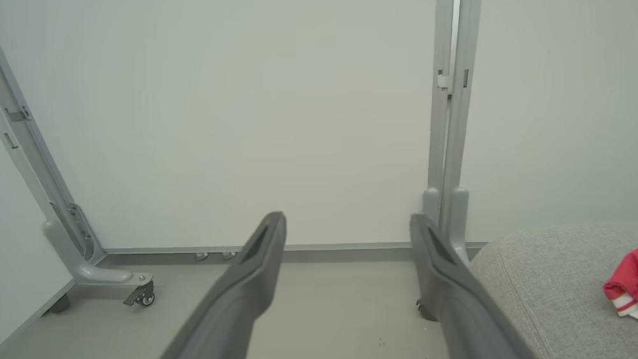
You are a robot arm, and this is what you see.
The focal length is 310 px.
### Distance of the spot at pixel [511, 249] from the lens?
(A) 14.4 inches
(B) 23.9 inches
A

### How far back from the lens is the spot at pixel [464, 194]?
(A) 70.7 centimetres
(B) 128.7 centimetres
A

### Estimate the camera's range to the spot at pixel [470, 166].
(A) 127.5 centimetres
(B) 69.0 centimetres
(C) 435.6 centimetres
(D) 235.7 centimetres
B

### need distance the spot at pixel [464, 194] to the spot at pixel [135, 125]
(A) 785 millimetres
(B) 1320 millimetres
A

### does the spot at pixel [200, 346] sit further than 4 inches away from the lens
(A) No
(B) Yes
A

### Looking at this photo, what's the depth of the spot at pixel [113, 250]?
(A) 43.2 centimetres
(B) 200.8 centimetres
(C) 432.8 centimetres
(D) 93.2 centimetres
D

